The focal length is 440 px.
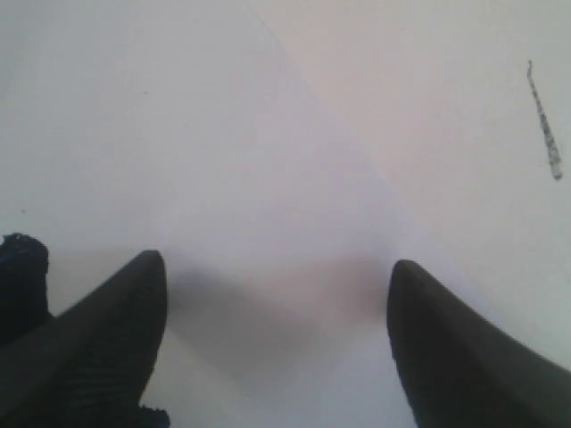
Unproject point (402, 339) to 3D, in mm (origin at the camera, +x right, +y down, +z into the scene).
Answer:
(30, 36, 111)

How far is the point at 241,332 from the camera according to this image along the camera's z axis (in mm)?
127

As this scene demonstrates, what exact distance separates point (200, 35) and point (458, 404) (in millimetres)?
109

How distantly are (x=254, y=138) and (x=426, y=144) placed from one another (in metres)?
0.05

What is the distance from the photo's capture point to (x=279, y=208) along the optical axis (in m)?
0.13

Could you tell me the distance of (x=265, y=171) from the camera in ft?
0.41

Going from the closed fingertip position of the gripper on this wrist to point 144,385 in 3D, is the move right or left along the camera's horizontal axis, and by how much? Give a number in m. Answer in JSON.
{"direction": "left", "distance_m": 0.033}

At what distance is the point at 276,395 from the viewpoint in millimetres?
128

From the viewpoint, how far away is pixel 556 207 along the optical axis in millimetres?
130

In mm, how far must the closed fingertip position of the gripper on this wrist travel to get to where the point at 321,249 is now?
21

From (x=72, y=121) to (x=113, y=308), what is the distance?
0.06 m

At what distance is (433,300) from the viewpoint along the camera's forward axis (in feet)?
0.32

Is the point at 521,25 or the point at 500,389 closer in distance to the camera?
the point at 500,389

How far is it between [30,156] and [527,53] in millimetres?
144

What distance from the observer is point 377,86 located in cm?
12.7

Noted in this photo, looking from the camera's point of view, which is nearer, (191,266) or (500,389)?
(500,389)

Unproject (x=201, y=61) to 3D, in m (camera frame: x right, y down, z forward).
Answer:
(-0.023, -0.038, 0.125)

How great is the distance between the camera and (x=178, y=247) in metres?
0.13

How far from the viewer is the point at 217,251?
12.6 cm

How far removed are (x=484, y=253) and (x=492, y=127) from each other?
3.7cm

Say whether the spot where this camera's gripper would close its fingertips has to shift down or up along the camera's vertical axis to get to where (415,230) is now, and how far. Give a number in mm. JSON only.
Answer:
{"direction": "up", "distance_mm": 22}

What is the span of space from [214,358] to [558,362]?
0.10 meters

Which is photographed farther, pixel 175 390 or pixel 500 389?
pixel 175 390

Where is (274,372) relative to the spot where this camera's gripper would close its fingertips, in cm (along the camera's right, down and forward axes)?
(-0.2, 1.9, 0.8)

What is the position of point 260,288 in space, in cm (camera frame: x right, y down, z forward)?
(-0.7, 2.7, 12.7)
